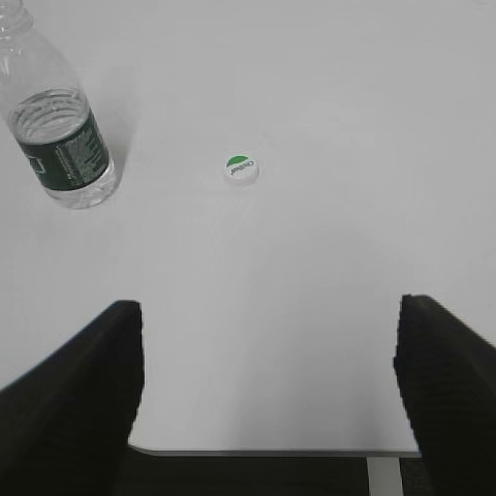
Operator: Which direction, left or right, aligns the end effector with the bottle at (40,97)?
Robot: Left.
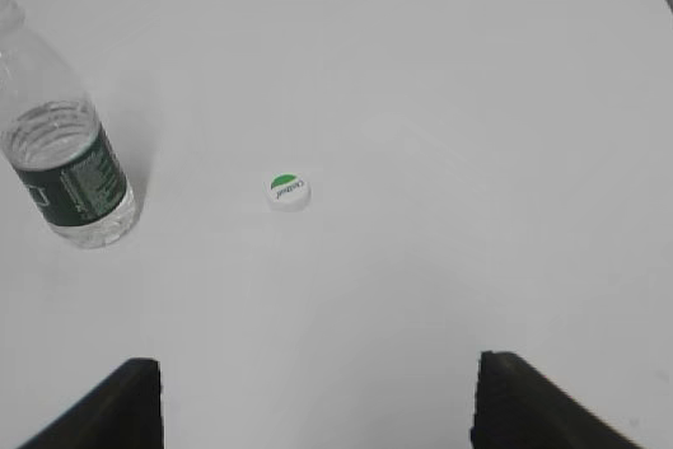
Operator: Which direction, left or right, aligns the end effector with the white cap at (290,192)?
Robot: Left.
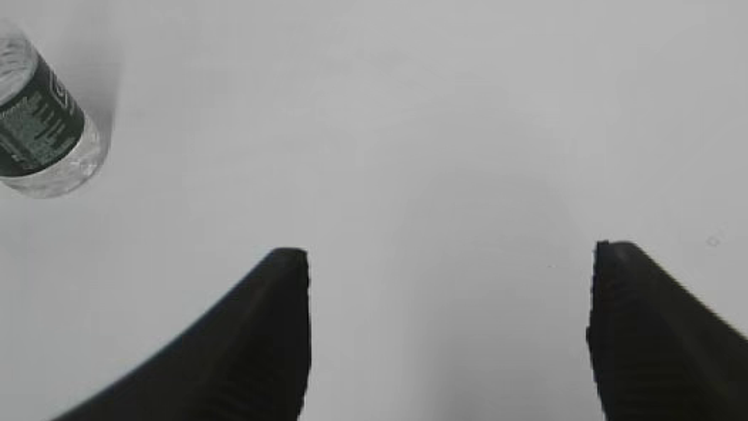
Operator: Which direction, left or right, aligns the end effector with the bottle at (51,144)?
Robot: Left.
